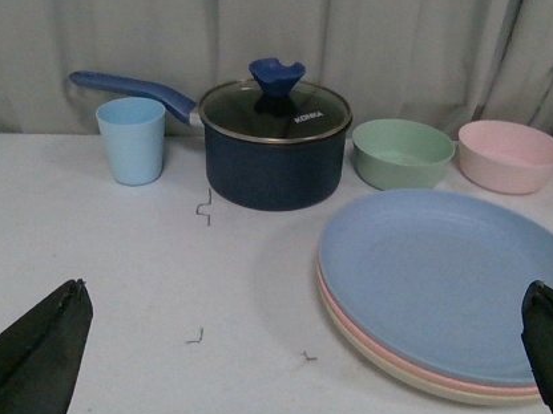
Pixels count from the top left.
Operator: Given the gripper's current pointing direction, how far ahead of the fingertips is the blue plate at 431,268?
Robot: About 11.6 in.
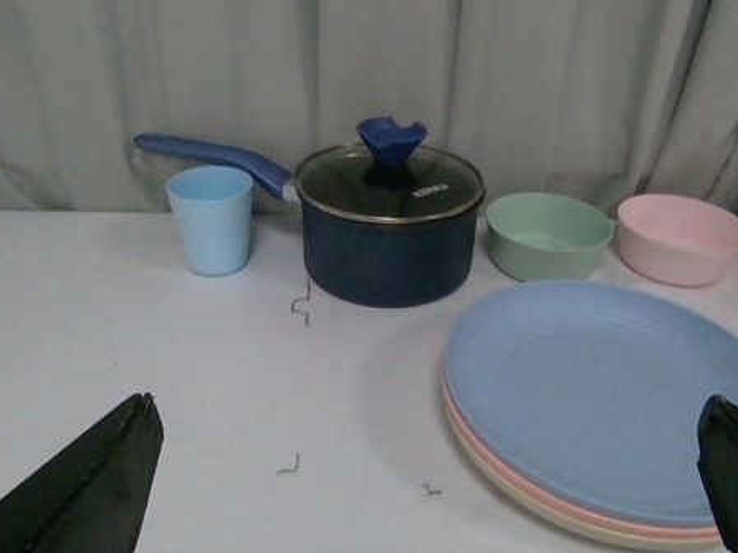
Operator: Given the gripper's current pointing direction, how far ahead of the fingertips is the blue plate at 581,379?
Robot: About 11.6 in.
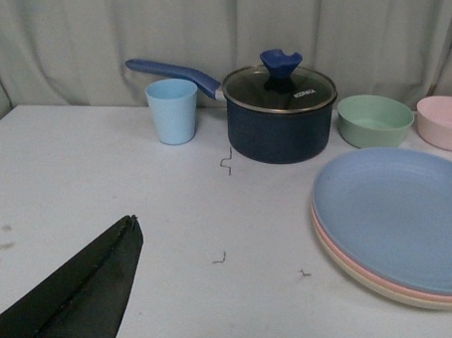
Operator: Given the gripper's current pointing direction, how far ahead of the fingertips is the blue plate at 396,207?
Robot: About 11.6 in.
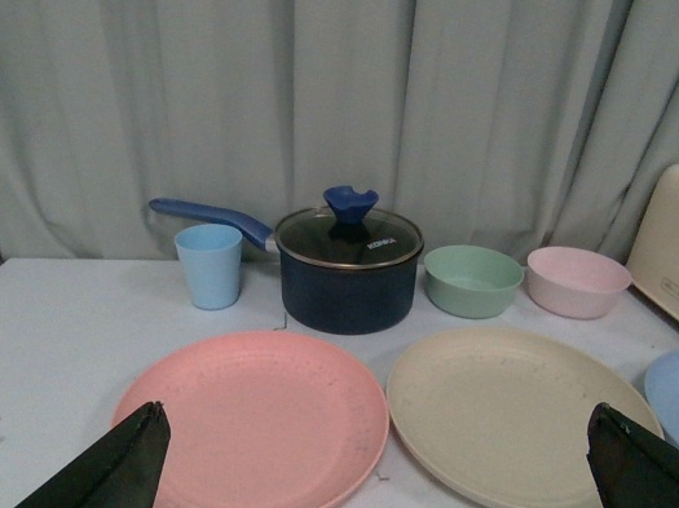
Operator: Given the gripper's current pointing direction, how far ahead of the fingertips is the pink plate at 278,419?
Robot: About 10.4 in.
